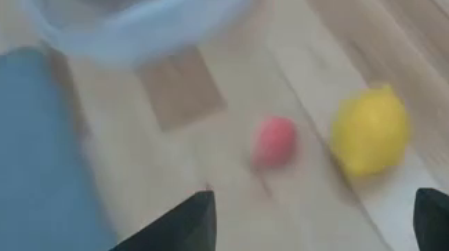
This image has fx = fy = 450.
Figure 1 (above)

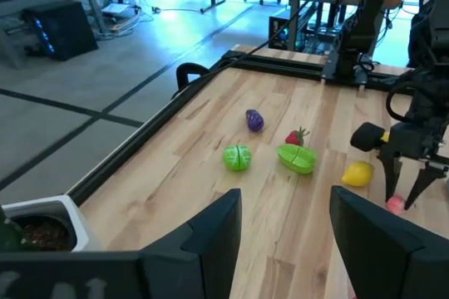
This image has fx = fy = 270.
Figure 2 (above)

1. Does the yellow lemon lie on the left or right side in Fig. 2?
right
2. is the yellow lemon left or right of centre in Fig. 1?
right
